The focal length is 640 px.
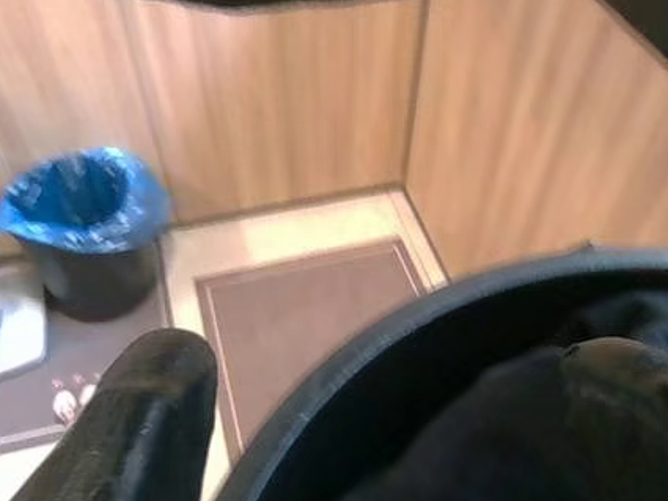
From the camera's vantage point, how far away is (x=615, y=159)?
76.3cm

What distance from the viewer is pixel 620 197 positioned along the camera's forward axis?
765 millimetres

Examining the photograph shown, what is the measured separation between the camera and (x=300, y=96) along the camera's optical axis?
120.3 centimetres

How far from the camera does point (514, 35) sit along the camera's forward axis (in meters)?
0.882

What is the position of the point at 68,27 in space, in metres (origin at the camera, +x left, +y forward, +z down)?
(0.407, 1.003, -0.341)

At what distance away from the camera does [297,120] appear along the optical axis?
124.2 cm

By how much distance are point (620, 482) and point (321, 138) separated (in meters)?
1.230

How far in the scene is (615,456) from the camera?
9.1cm

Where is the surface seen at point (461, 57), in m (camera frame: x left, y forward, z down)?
(-0.199, 1.026, -0.302)

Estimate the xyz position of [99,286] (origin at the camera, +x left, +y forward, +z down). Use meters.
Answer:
(0.412, 1.122, 0.064)

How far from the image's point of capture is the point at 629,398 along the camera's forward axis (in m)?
0.085

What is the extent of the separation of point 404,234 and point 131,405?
129.1 cm

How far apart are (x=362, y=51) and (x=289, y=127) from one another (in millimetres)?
203

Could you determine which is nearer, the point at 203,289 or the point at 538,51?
the point at 538,51

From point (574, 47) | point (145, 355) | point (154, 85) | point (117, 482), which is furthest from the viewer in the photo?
point (154, 85)

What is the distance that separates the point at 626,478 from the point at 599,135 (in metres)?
0.762

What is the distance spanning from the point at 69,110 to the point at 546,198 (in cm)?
79.4

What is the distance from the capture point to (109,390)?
0.077 meters

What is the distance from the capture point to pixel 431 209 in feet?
4.227

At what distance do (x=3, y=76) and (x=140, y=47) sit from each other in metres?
0.219

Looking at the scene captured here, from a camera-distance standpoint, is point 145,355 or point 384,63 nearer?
point 145,355

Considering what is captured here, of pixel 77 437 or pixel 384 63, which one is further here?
pixel 384 63

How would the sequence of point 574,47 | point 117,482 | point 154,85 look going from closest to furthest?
point 117,482 < point 574,47 < point 154,85
